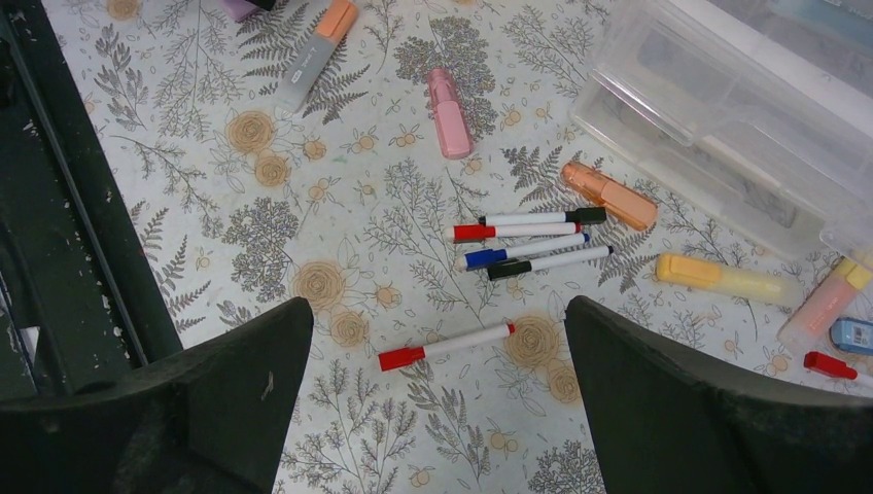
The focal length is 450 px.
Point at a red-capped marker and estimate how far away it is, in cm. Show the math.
Location: (402, 357)
Edge pixels: (380, 363), (514, 329)
Apparent size = sqrt((514 - 380)^2 + (363 - 329)^2) = 138 px
Real size: about 10.4 cm
Depth = focal length * real size / apparent size = 450 * 10.4 / 138 = 33.9 cm
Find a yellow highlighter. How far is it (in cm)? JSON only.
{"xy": [681, 270], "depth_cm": 35.1}
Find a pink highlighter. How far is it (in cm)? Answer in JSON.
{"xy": [453, 133], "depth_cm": 37.3}
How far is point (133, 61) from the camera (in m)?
0.386
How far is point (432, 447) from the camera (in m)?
0.324
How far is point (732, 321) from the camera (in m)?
0.361
